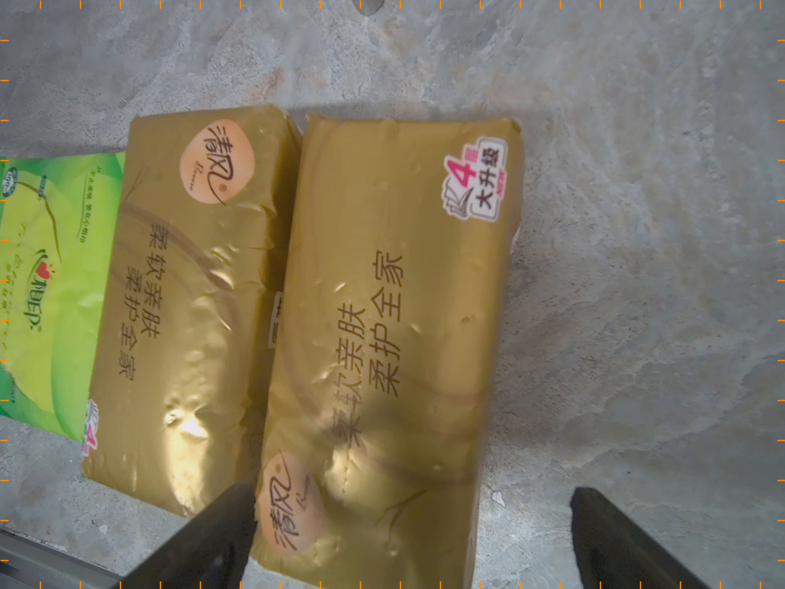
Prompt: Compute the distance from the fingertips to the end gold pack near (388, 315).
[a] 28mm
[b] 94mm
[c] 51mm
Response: [c] 51mm

